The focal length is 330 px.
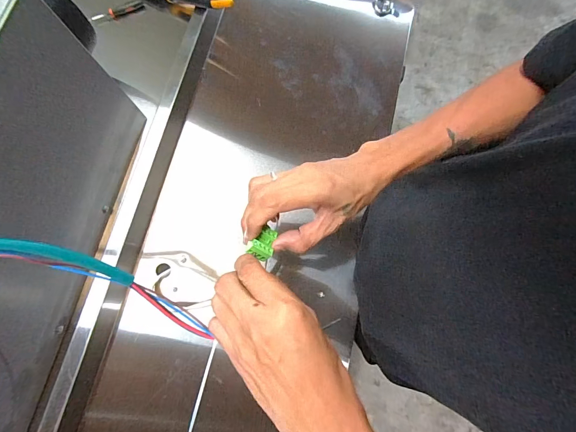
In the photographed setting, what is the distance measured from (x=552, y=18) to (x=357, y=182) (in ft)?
6.292

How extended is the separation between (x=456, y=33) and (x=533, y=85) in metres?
1.507

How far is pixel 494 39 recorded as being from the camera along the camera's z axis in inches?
60.41

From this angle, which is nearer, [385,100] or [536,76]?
[536,76]

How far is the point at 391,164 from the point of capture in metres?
0.345

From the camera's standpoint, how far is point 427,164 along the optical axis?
1.188ft

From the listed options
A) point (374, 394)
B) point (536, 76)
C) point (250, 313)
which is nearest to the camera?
point (250, 313)

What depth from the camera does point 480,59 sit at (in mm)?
1525

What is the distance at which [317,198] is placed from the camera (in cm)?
30.8

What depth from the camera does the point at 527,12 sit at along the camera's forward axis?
1552 mm

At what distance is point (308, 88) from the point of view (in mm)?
539

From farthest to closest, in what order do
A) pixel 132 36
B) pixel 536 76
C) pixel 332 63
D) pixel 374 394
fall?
pixel 374 394 → pixel 332 63 → pixel 132 36 → pixel 536 76

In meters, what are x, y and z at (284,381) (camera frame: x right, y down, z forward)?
(-0.003, 0.116, 0.245)

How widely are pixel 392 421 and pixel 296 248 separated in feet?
4.095

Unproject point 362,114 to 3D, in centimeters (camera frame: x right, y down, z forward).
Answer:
(12.9, -17.9, 57.1)

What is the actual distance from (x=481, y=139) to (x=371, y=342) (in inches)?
12.30

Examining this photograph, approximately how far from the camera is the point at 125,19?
0.459m

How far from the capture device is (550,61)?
0.318 metres

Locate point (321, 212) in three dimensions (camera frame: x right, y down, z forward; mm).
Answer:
(33, -5, 330)

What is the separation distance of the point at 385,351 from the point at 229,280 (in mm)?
304

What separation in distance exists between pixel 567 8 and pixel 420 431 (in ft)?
6.494

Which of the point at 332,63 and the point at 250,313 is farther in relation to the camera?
the point at 332,63

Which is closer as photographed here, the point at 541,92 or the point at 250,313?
the point at 250,313
